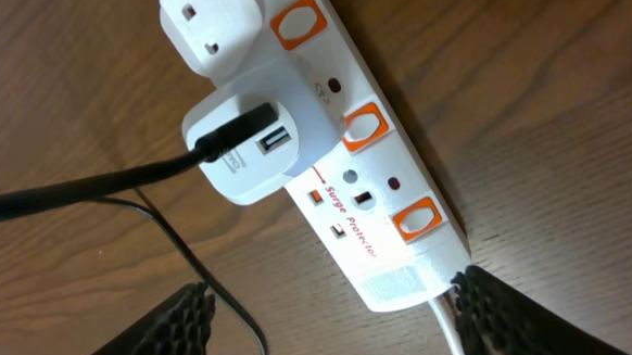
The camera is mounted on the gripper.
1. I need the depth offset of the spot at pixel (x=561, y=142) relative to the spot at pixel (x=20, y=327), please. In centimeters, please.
-22.1 cm
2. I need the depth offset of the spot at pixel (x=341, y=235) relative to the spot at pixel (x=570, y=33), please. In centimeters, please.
4.3 cm
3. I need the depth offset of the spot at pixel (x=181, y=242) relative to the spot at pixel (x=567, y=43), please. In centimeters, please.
11.2 cm
